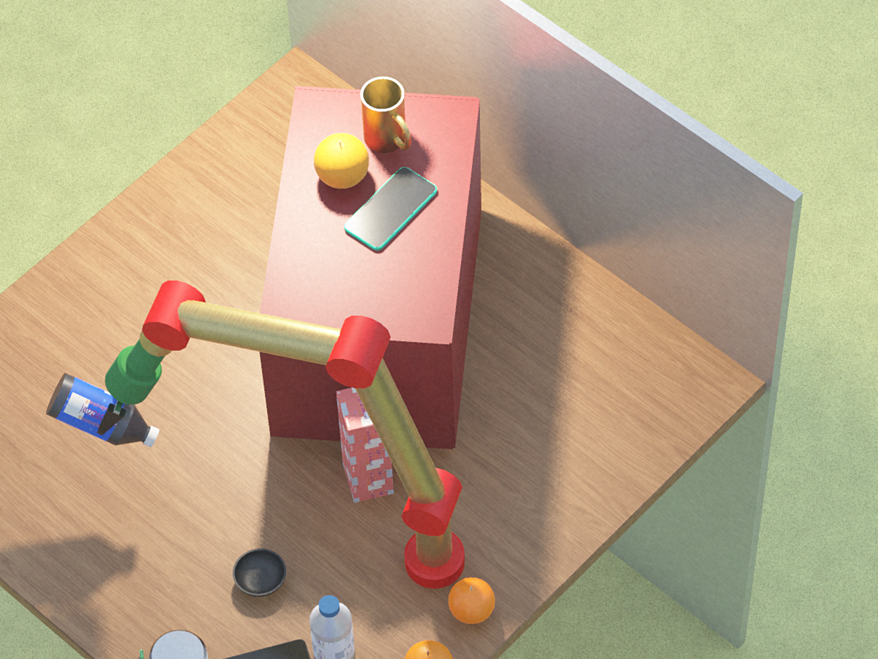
Could you estimate how far the mug at (384, 116) is from the camera? Answer in cm. Answer: 459 centimeters
Checking: how far is the box at (362, 449) from my camera right now? Answer in cm. Answer: 454 centimeters
Range to point (748, 398)? Answer in cm. Answer: 475 centimeters
Report the depth value at the bottle at (91, 409). Answer in cm. Answer: 452 centimeters
